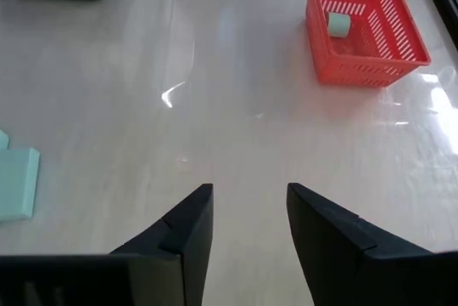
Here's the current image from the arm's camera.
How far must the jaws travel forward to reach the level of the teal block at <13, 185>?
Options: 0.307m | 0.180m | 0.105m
0.105m
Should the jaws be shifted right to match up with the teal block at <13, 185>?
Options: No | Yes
No
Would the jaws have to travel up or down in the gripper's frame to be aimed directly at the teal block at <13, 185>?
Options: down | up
down
